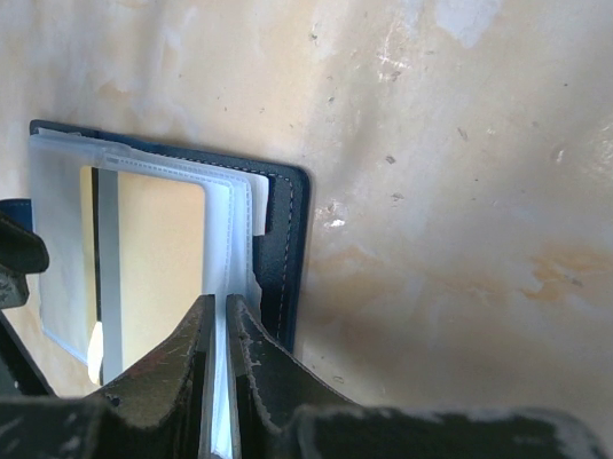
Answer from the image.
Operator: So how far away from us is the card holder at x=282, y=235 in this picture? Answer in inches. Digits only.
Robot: 5.4
